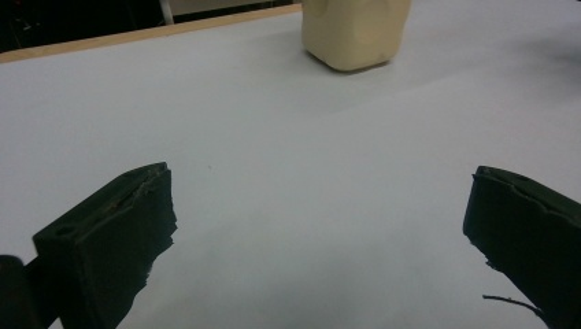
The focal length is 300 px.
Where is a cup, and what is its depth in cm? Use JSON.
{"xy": [356, 30], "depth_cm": 25.9}
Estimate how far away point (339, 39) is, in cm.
26.7
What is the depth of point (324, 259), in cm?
15.3
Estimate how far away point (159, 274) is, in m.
0.146
